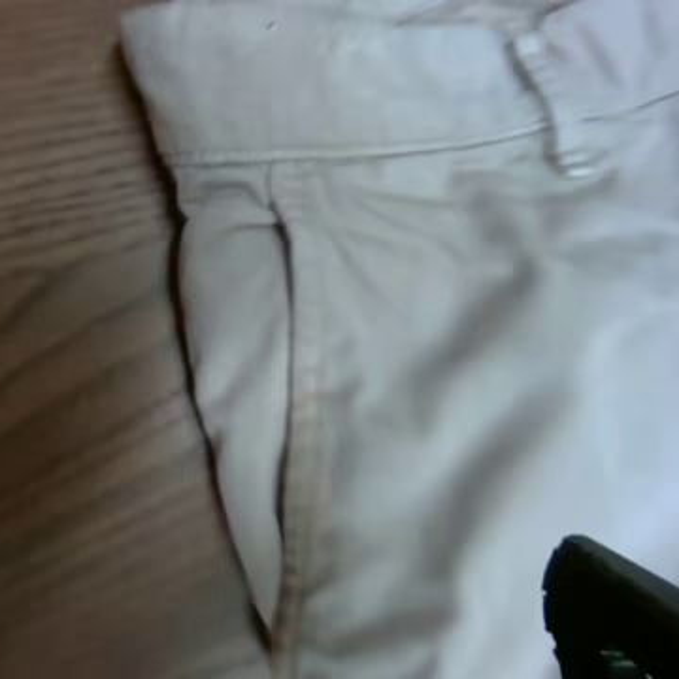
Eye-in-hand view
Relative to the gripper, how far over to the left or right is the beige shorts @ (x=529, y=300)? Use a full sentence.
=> Measured left/right from the fingertips, the beige shorts @ (x=529, y=300) sits 8.6 centimetres right.
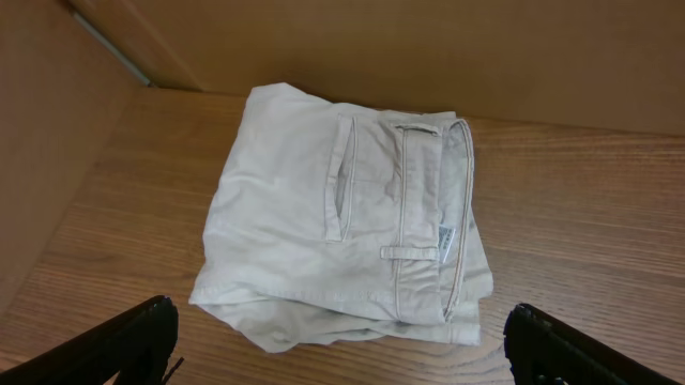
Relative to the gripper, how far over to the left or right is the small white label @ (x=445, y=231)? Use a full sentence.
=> Measured left/right from the fingertips, the small white label @ (x=445, y=231) sits 10.3 centimetres right.
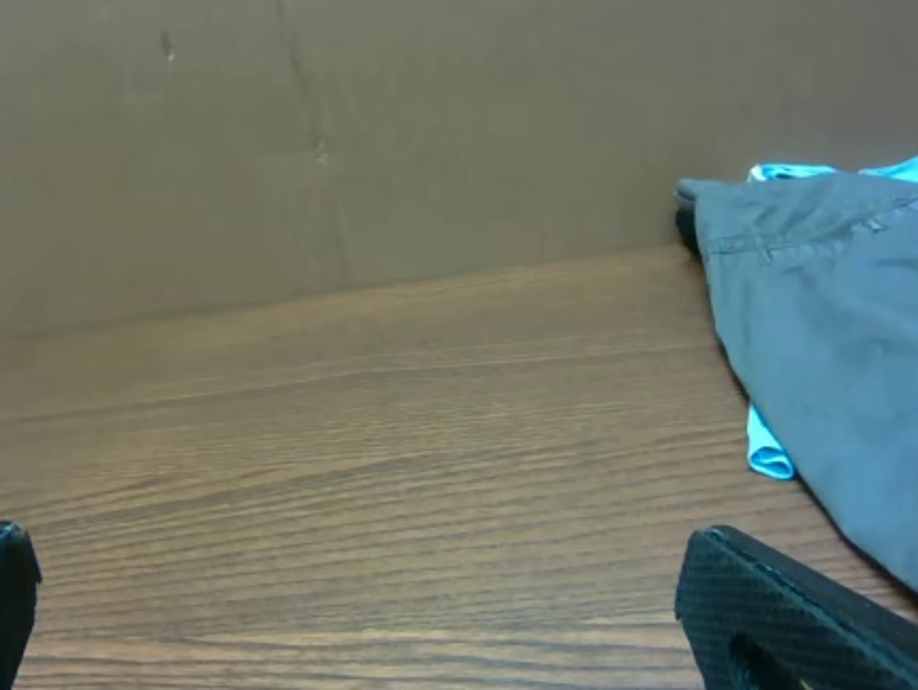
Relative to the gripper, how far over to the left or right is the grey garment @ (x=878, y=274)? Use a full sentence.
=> Measured left/right from the fingertips, the grey garment @ (x=878, y=274) sits 30.2 centimetres right.
